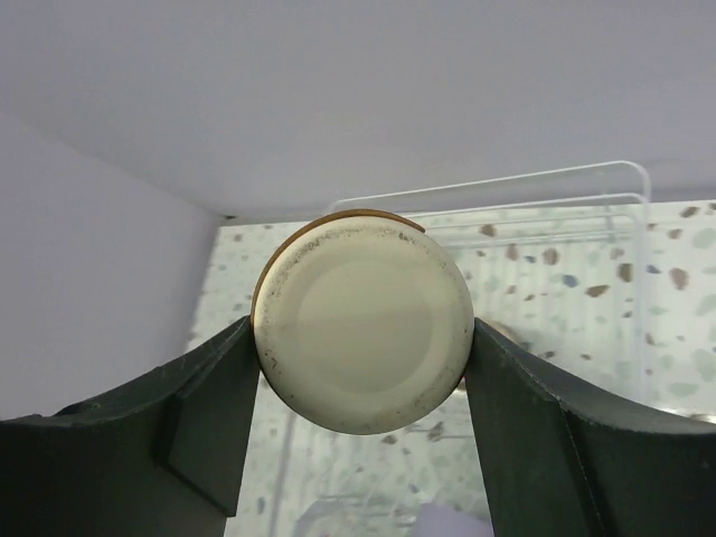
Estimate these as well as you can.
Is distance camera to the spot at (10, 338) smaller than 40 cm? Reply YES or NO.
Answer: NO
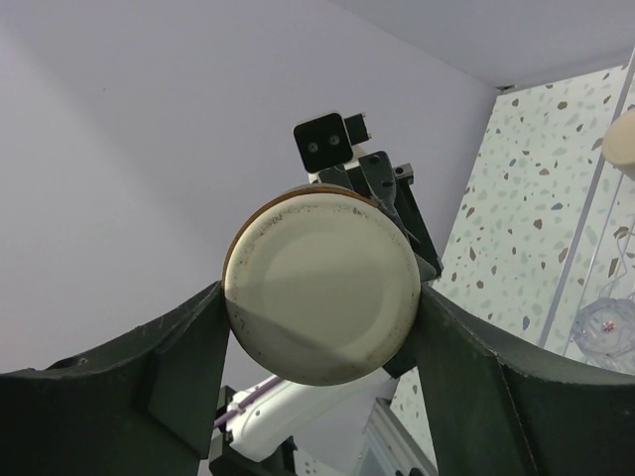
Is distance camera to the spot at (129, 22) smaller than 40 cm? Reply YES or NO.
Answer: NO
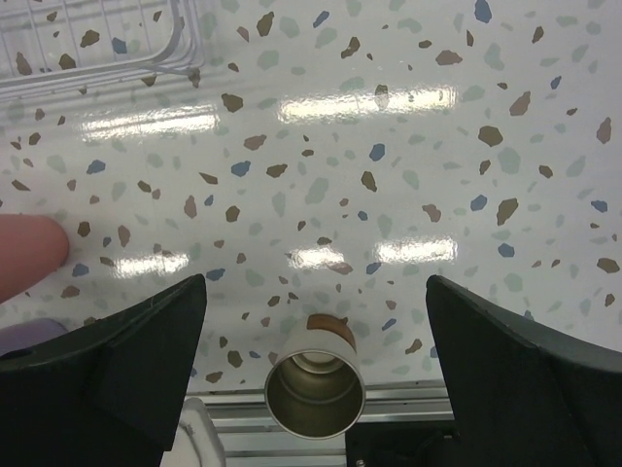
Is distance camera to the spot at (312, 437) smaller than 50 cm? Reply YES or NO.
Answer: YES
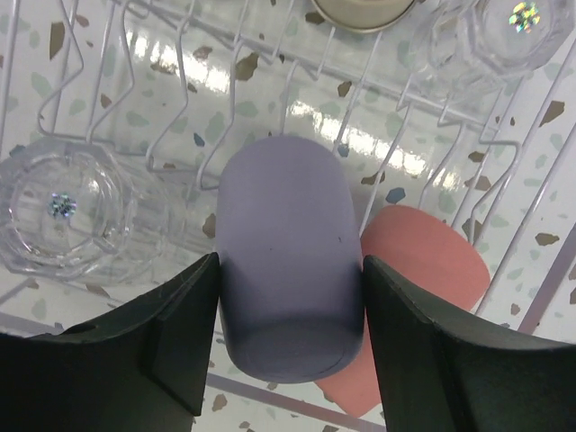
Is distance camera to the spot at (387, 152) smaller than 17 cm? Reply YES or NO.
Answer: NO
